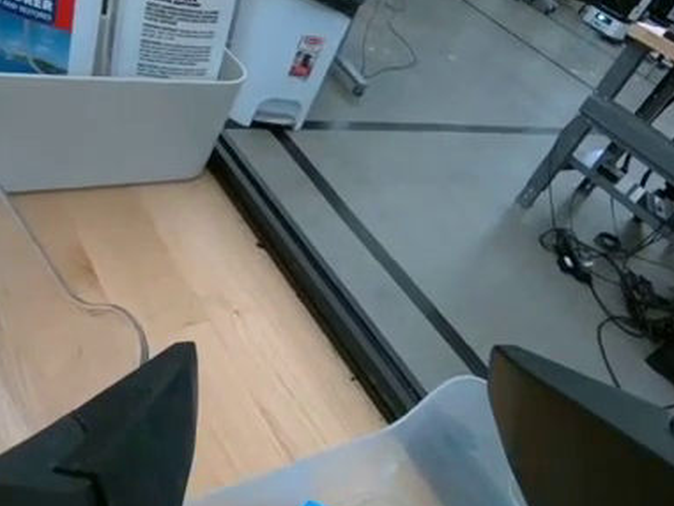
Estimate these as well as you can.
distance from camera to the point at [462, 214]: 240 cm
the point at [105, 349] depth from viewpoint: 28 cm
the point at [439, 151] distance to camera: 280 cm
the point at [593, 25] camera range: 600 cm
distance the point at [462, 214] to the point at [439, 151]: 52 cm
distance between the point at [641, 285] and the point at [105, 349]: 257 cm
